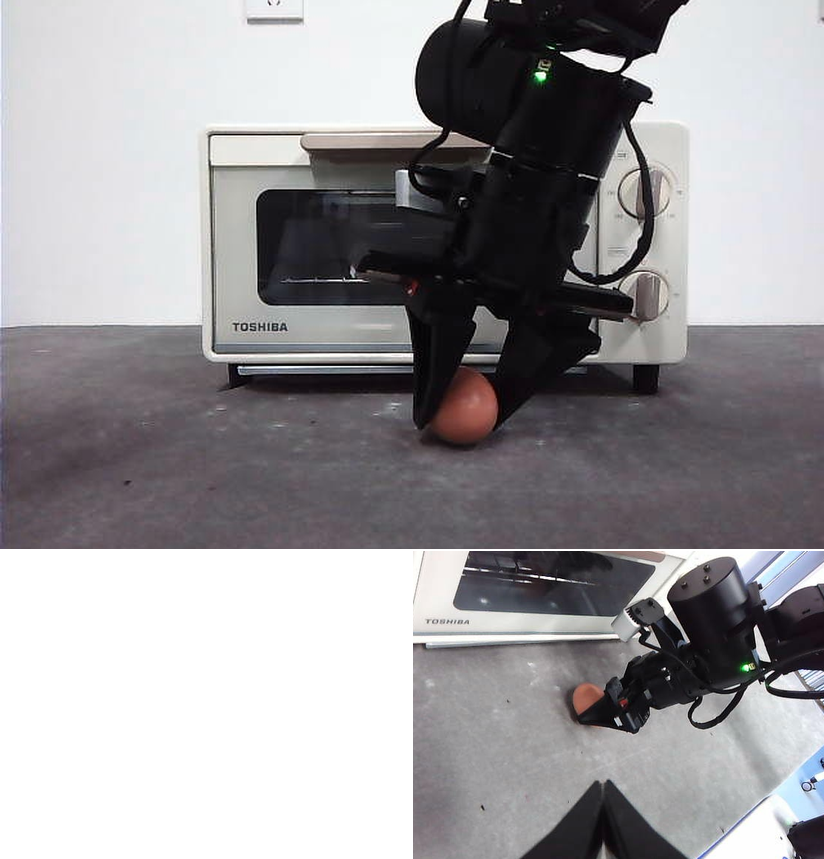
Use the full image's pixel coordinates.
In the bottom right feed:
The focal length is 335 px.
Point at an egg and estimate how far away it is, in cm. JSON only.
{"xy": [584, 698], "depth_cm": 40.7}
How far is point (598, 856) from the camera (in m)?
0.105
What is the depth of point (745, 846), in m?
0.466
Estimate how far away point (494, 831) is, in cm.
30.1
